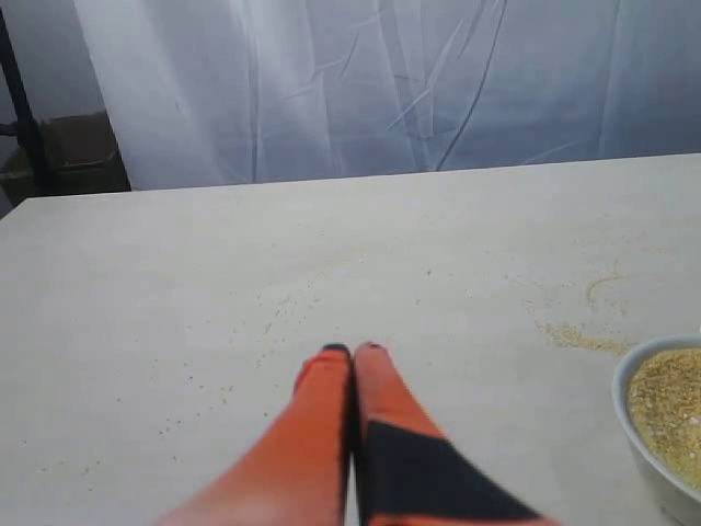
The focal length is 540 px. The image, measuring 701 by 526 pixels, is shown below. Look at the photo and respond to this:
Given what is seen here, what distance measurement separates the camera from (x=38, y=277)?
1.759ft

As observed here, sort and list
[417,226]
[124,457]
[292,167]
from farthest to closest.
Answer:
1. [292,167]
2. [417,226]
3. [124,457]

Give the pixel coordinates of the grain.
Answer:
(670, 409)

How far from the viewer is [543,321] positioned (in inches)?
16.48

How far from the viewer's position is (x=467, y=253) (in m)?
0.51

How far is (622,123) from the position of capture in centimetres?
78.1

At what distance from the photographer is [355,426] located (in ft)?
0.33

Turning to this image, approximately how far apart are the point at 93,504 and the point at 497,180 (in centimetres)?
52.4

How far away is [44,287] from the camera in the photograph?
1.710 feet

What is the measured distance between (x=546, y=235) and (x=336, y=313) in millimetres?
231

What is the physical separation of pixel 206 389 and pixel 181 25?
1.711ft

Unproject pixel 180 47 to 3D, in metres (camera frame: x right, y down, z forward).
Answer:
(-0.225, -0.255, 0.726)

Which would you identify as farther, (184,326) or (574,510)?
(184,326)

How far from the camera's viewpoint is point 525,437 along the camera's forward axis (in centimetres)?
32.7

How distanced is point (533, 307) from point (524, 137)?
430mm

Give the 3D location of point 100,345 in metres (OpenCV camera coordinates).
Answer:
(-0.199, 0.086, 0.436)

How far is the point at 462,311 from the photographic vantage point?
1.435ft
